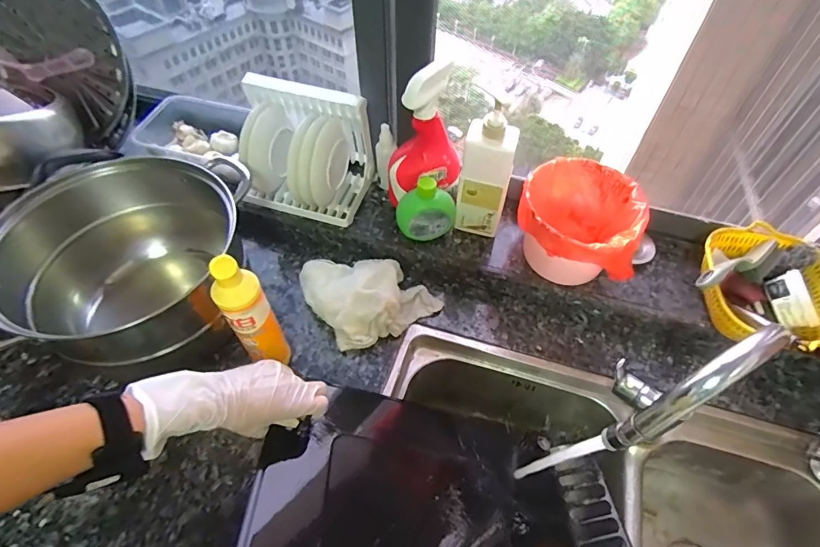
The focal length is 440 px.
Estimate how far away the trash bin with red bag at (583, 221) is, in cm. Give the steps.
Endpoints: (516, 217), (650, 217)
Real span ≈ 21.6 cm
Span in pixels = 650 - 516 = 134 px
Distance from the camera = focal length × real span / span in pixels = 440 × 21.6 / 134 = 70.9 cm
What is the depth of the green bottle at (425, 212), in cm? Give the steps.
Endpoints: (448, 192), (405, 236)
Real span ≈ 10.3 cm
Span in pixels = √((448 - 405)² + (236 - 192)²) = 62 px
Distance from the camera = focal length × real span / span in pixels = 440 × 10.3 / 62 = 73.1 cm
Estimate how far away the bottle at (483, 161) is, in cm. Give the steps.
Endpoints: (497, 97), (469, 233)
Real span ≈ 22.2 cm
Span in pixels = √((497 - 469)² + (233 - 97)²) = 139 px
Distance from the camera = focal length × real span / span in pixels = 440 × 22.2 / 139 = 70.3 cm
